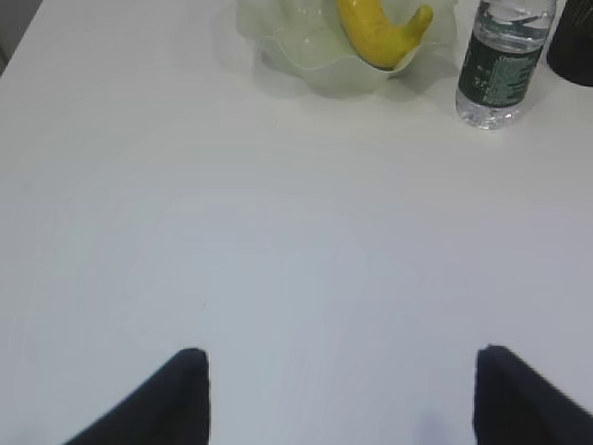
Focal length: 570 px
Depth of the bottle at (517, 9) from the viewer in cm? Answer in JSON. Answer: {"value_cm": 43.5}
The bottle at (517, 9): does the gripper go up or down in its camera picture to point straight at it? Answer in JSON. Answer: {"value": "up"}
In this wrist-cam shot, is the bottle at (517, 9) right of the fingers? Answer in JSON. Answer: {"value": true}
